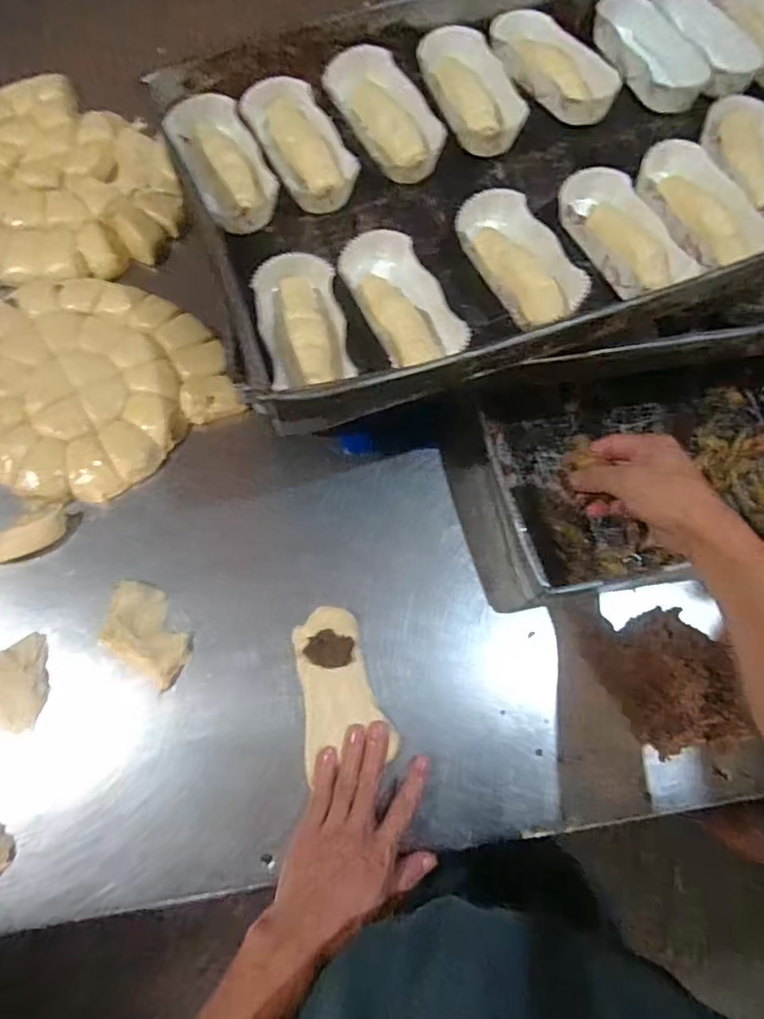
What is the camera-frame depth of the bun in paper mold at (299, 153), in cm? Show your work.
Edge pixels: (262, 80), (342, 207)
Real size across the view: about 13.9 cm
Apparent size = sqrt((342 - 262)^2 + (207 - 80)^2) = 150 px
Focal length: about 580 px
Distance = focal length * real size / apparent size = 580 * 13.9 / 150 = 53.7 cm
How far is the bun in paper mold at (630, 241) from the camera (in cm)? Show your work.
Edge pixels: (573, 174), (665, 287)
Real size across the view: about 12.6 cm
Apparent size = sqrt((665 - 573)^2 + (287 - 174)^2) = 146 px
Distance = focal length * real size / apparent size = 580 * 12.6 / 146 = 50.1 cm
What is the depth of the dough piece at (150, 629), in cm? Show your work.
Edge pixels: (109, 602), (189, 659)
Real size across the view: about 8.9 cm
Apparent size = sqrt((189 - 109)^2 + (659 - 602)^2) = 98 px
Distance = focal length * real size / apparent size = 580 * 8.9 / 98 = 52.7 cm
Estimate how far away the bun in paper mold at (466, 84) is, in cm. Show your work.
Edge pixels: (433, 29), (508, 150)
Real size across the view: about 13.7 cm
Apparent size = sqrt((508 - 433)^2 + (150 - 29)^2) = 142 px
Distance = focal length * real size / apparent size = 580 * 13.7 / 142 = 56.0 cm
